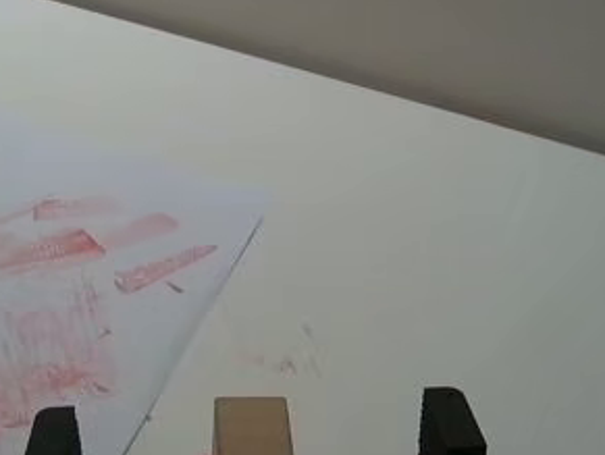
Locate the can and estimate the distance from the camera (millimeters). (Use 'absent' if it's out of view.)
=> absent
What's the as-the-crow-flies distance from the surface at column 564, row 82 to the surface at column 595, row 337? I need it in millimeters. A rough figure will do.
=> 151
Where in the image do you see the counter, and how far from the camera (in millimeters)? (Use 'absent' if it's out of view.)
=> column 566, row 254, 330 mm
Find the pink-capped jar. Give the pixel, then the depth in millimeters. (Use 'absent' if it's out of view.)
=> absent
